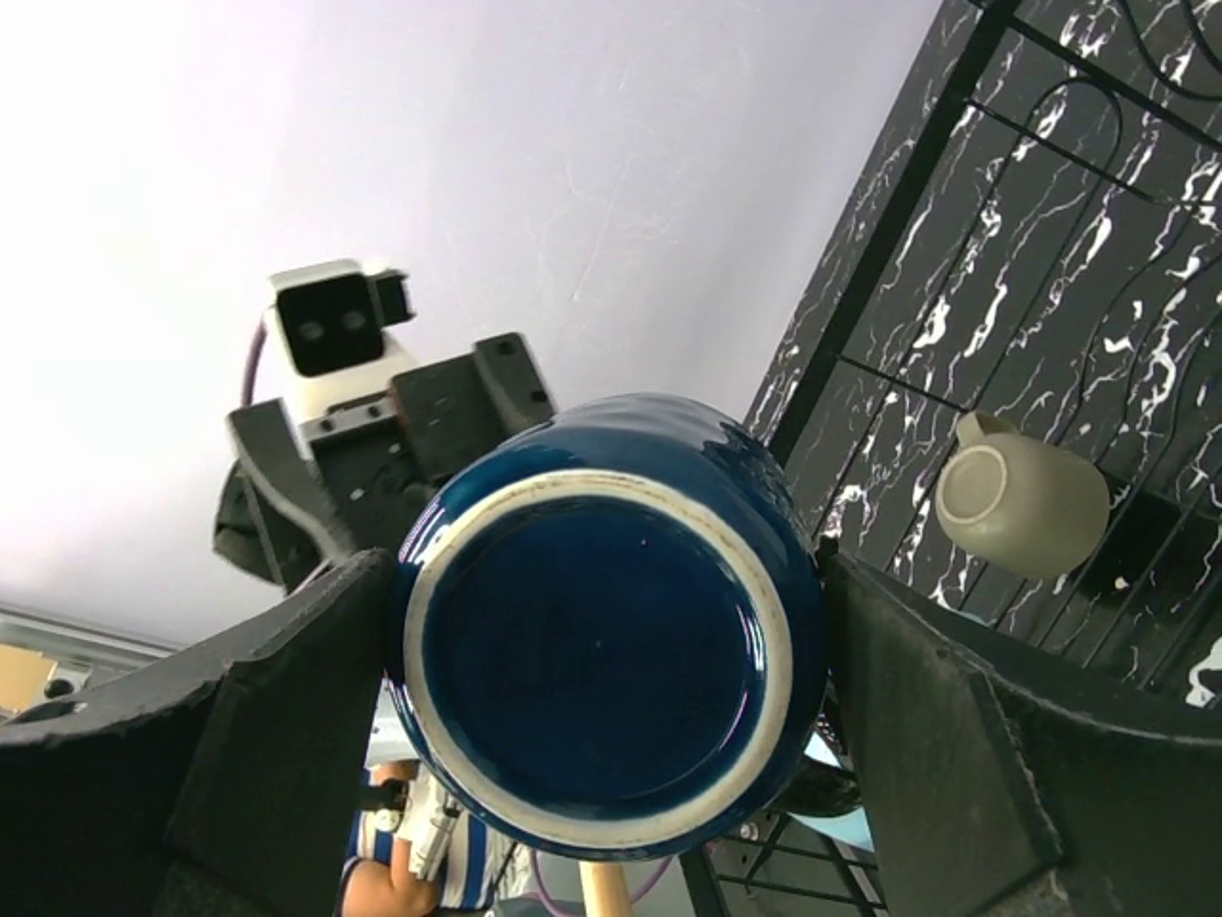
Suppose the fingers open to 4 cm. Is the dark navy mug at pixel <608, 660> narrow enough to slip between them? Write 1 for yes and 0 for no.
0
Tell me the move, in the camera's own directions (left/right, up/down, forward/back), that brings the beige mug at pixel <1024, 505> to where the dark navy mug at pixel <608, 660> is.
left: 18.4 cm, down: 1.6 cm and back: 20.4 cm
